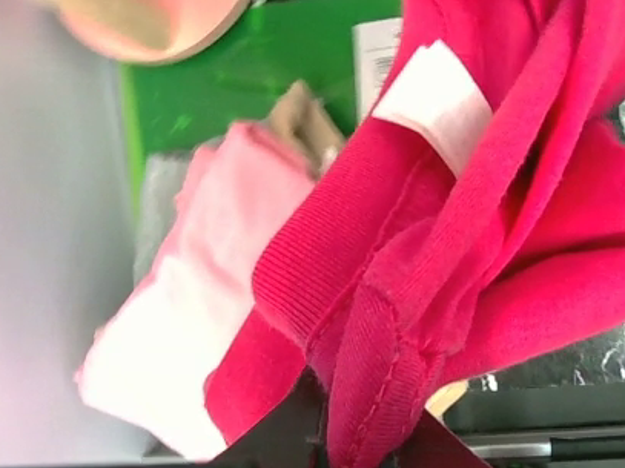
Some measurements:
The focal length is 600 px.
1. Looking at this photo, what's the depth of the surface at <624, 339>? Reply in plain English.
Its depth is about 39.6 centimetres.
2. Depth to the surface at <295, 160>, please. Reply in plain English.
Roughly 38.9 centimetres from the viewpoint.
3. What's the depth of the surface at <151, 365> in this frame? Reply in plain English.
Somewhere near 41.6 centimetres.
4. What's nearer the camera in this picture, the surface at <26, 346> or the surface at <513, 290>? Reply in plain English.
Going with the surface at <513, 290>.
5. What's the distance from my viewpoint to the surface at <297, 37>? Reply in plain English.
Roughly 45.1 centimetres from the viewpoint.
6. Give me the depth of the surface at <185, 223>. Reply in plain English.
Depth: 40.8 centimetres.
